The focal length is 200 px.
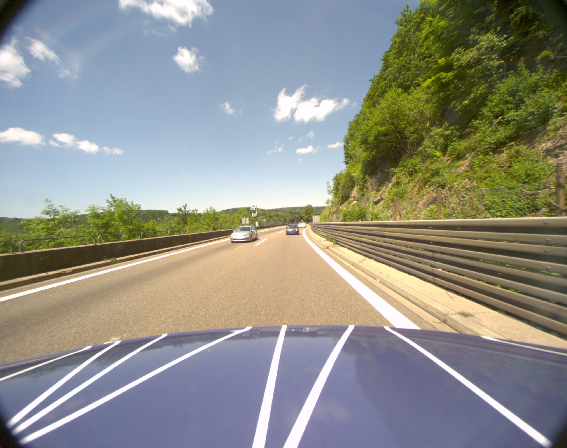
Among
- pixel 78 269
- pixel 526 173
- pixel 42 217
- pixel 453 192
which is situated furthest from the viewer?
pixel 42 217

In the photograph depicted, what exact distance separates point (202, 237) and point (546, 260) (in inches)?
753

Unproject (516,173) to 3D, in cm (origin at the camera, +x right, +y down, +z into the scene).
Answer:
(670, -151, 574)

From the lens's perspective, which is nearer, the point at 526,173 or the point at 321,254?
the point at 526,173

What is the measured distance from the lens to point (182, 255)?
443 inches

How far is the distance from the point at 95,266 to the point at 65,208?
982 cm

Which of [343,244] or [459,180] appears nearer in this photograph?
[459,180]

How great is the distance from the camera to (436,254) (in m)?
3.94

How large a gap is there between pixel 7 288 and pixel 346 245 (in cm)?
1155

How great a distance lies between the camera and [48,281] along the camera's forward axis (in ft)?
19.9

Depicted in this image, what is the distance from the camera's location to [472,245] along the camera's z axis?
3.06 metres

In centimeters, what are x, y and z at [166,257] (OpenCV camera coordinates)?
(-638, 167, 1075)

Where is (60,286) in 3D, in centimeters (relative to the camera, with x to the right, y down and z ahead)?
(-658, 177, 586)

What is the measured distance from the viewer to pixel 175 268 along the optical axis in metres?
7.99

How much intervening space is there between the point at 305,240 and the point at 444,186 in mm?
10746

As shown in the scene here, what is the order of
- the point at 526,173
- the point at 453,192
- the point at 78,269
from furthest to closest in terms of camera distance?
the point at 453,192 > the point at 78,269 > the point at 526,173

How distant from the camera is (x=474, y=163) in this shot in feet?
29.4

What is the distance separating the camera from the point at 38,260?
637 centimetres

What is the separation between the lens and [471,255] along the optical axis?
3.10m

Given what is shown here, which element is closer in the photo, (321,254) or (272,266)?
(272,266)

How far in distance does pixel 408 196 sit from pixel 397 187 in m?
2.88

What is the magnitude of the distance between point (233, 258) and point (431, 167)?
1185cm

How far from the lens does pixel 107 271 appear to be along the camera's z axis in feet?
25.2
